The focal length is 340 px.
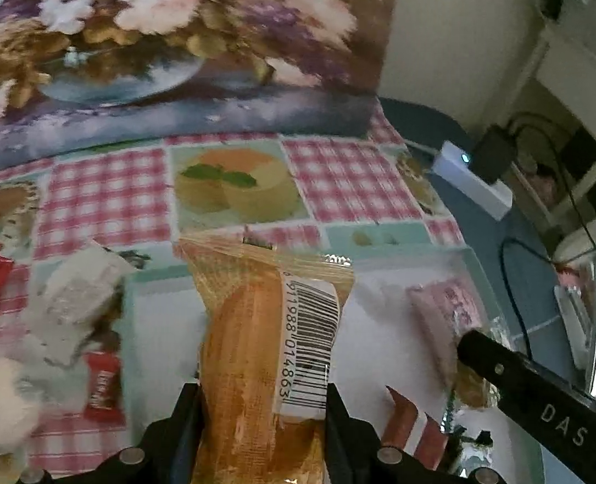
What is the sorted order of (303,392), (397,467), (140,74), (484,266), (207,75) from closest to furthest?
(397,467), (303,392), (140,74), (207,75), (484,266)

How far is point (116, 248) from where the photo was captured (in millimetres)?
240

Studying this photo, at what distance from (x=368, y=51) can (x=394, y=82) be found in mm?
176

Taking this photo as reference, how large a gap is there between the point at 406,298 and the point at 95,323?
0.243m

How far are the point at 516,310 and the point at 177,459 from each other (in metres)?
0.359

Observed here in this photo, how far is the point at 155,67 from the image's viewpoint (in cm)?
28.0

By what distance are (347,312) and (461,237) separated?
181 mm

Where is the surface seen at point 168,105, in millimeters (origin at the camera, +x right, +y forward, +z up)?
(-126, 309, 146)

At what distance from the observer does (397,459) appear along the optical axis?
0.226ft

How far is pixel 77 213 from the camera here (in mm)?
252

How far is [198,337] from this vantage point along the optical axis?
0.693ft

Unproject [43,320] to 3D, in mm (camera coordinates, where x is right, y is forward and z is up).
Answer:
(-178, 183, -47)

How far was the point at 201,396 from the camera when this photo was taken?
0.319 feet

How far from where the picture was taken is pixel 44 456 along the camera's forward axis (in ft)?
0.447

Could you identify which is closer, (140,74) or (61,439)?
(61,439)

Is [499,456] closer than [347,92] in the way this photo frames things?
Yes

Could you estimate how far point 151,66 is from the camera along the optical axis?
0.277 meters

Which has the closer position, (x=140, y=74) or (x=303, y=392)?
(x=303, y=392)

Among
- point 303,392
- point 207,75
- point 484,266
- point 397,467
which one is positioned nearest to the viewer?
point 397,467

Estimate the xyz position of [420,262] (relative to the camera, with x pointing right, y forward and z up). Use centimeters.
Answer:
(11.1, 29.2, -1.5)

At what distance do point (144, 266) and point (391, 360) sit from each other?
20.1 cm

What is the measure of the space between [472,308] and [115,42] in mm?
390

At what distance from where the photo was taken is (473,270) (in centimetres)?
28.7
